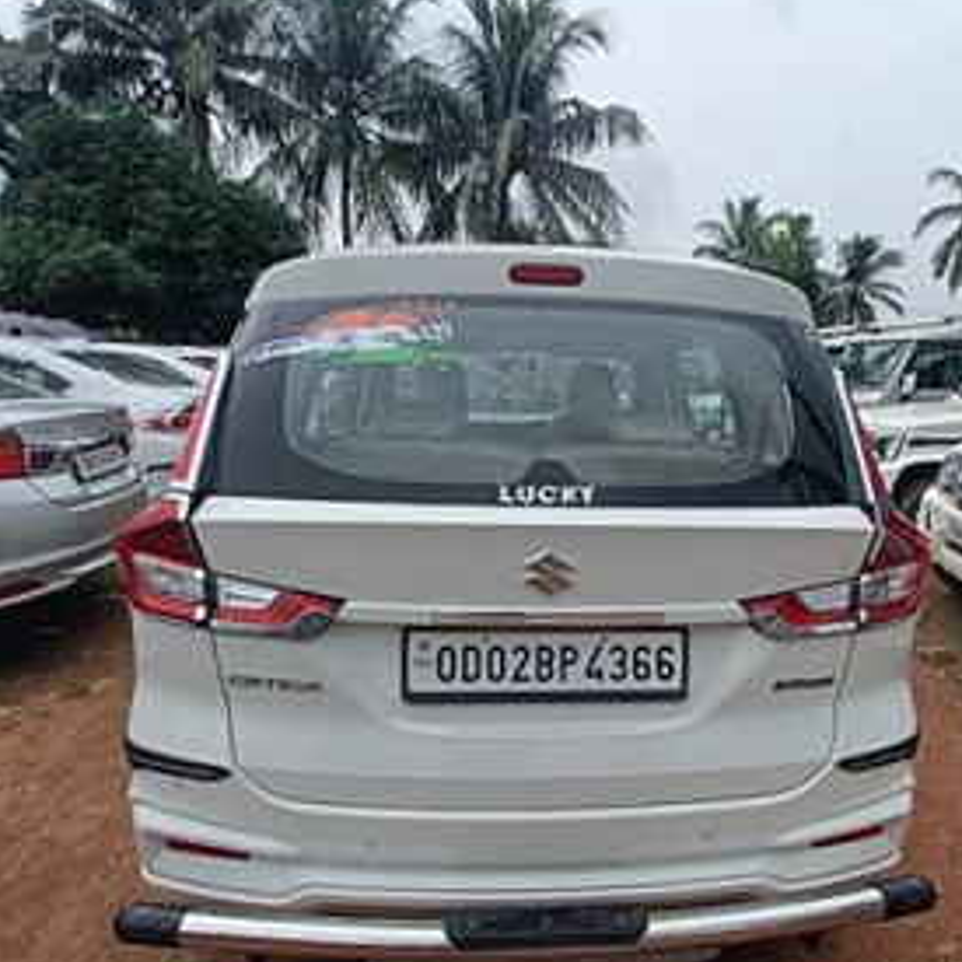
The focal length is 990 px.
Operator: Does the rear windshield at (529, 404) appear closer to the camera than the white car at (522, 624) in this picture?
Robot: No.
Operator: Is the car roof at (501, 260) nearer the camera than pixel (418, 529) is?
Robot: No.
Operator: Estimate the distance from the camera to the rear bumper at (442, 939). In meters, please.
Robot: Approximately 1.76 m.
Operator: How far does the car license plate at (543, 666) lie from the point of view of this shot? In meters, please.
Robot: Approximately 1.80 m.
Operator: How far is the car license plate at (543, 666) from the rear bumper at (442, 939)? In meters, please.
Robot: Approximately 0.52 m.
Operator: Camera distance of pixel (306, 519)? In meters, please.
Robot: Approximately 1.71 m.
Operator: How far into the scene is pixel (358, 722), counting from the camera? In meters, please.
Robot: Approximately 1.77 m.
